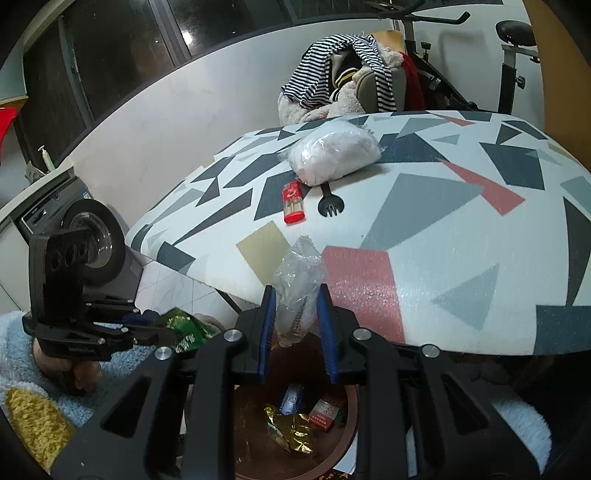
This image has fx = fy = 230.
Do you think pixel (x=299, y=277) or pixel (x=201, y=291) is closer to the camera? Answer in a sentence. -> Comparing how far pixel (x=299, y=277) and pixel (x=201, y=291) are from the camera, the nearer is pixel (x=299, y=277).
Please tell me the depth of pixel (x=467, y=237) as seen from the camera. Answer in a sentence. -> Pixel (x=467, y=237) lies at roughly 0.15 m from the camera.
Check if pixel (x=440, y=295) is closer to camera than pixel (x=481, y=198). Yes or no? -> yes
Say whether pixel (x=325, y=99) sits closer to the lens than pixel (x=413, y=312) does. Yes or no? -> no
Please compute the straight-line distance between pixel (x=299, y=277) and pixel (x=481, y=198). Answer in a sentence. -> Measured in 3D, the distance from pixel (x=299, y=277) to pixel (x=481, y=198) is 0.20 m.
